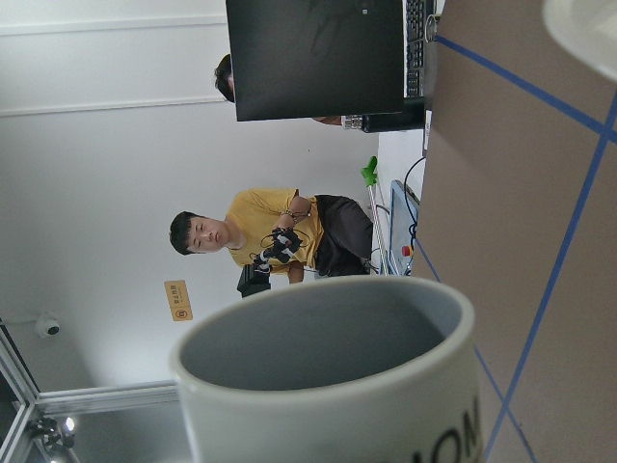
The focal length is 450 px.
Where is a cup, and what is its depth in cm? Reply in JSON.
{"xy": [341, 368], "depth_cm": 16.3}
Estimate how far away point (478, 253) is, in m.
0.666
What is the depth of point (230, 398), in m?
0.098
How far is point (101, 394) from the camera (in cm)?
109.0
